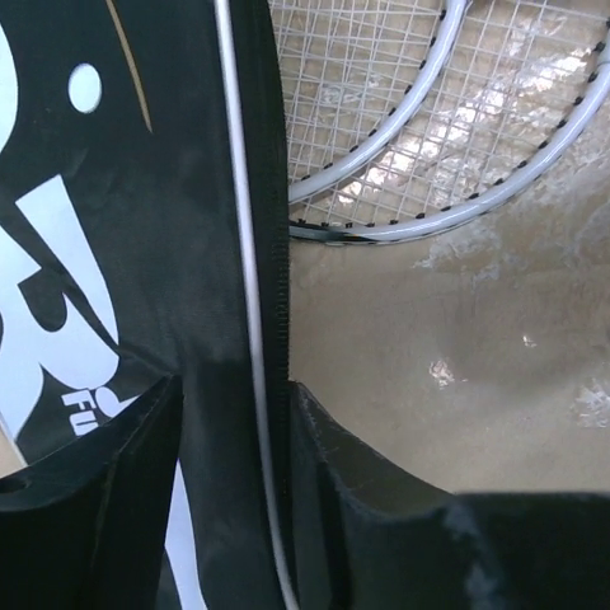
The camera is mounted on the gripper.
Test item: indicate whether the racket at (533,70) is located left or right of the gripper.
Right
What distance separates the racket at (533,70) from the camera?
Approx. 184 mm
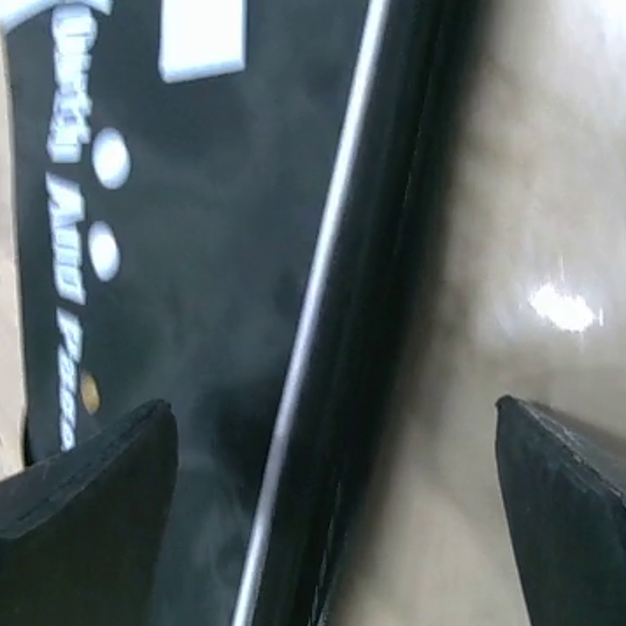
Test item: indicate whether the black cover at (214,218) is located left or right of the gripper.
Left
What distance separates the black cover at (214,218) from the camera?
Approx. 159 mm
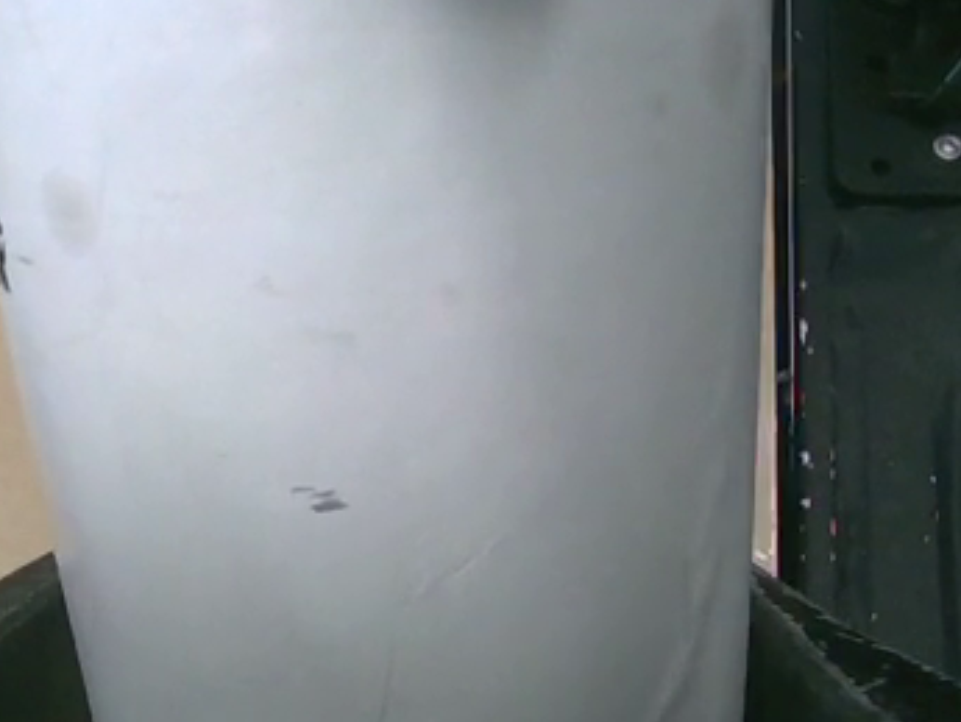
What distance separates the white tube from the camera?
Approx. 73 mm
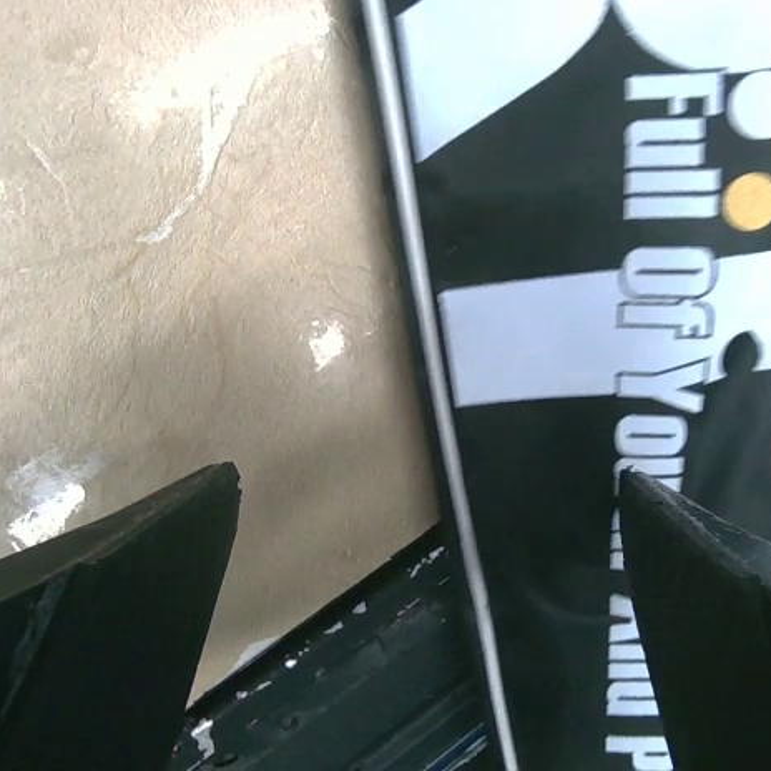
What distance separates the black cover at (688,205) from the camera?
Approx. 157 mm
